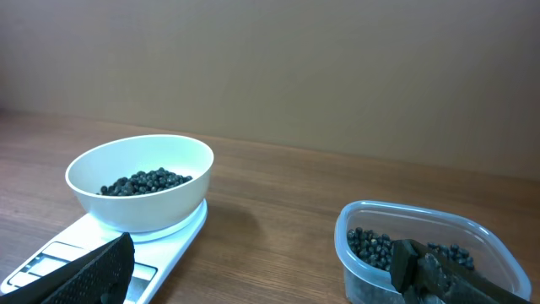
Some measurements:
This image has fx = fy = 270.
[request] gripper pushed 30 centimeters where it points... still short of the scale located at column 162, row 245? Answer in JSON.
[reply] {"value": false}
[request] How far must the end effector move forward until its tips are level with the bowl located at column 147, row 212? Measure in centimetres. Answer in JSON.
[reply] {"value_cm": 15.7}
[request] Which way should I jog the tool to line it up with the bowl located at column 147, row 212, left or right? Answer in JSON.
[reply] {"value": "left"}
